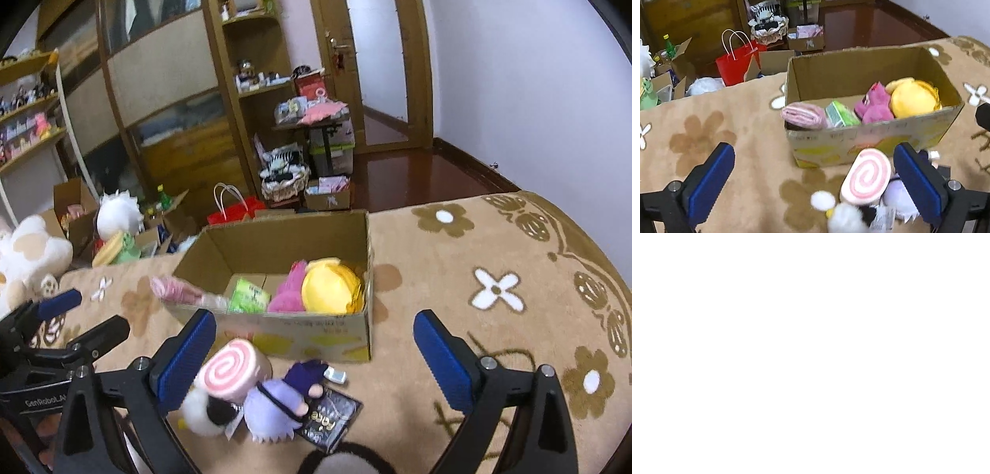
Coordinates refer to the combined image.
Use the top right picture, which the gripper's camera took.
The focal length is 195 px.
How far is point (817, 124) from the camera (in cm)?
19.5
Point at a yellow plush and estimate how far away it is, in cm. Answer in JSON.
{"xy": [913, 99], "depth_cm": 27.5}
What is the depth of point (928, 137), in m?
0.254
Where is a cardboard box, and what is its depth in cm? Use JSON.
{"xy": [875, 135], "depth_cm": 22.7}
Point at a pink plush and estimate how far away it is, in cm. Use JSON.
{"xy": [872, 104], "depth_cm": 31.8}
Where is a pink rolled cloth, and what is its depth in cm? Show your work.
Pixel: (803, 116)
Endpoints: (781, 111), (827, 120)
Size in pixels = √((827 − 781)² + (120 − 111)²) = 47 px
Actual size ≈ 4.9 cm
Depth = focal length × actual size ÷ size in pixels = 195 × 4.9 ÷ 47 = 20.3 cm
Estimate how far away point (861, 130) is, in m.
0.213
